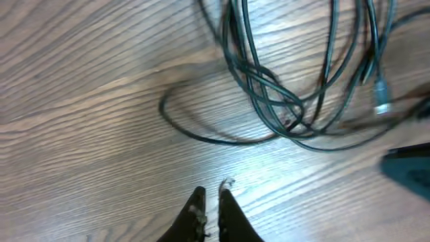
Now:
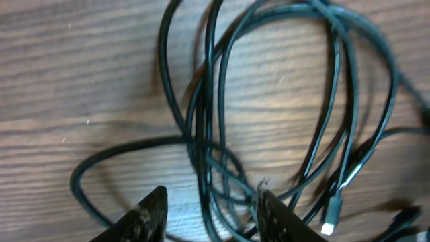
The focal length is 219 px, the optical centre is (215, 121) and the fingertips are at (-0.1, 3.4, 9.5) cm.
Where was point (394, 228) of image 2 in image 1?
[418, 108]
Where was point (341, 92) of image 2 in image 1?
out of view
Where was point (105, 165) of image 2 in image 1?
[176, 98]
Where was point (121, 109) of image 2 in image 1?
[176, 56]
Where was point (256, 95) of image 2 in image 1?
[271, 21]
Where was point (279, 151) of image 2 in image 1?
[300, 62]
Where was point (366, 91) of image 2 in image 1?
out of view
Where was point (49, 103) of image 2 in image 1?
[131, 63]
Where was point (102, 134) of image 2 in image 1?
[168, 77]
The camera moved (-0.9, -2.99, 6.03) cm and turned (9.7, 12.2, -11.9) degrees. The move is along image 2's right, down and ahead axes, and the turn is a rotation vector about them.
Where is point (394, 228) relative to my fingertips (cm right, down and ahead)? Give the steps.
Same point in image 1: (418, 108)
Lens distortion: small
Without the rotation = (418, 108) rotated by (-9.7, -12.2, 11.9) degrees = (343, 177)
Disparity in x = 343 − 394 = -51 px
Pixels from centre = 343 − 215 = 128 px
Depth = (focal length × move right − pixels from centre × move ahead) / disparity = (219 × (-0.9) − 128 × 6.03) / (-51) = (-197.1 − 771.84) / (-51) = -968.94 / (-51) = 19.0 cm
Right of the camera ≈ 15.7 cm
Down from the camera ≈ 9.4 cm
Offset = (right, down, depth) − fingertips = (15.7, 9.4, 19.0) − (-0.1, 3.4, 9.5) = (15.8, 6.0, 9.5) cm
Between the fingers? no
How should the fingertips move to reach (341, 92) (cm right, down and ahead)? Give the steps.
Same point in image 1: out of view, so can't triangulate
Depth by eye ≈ 16.8 cm
Right of the camera ≈ 9.8 cm
Down from the camera ≈ -2.3 cm
Offset = (right, down, depth) − fingertips = (9.8, -2.3, 16.8) − (-0.1, 3.4, 9.5) = (9.9, -5.7, 7.3) cm
Between the fingers? no
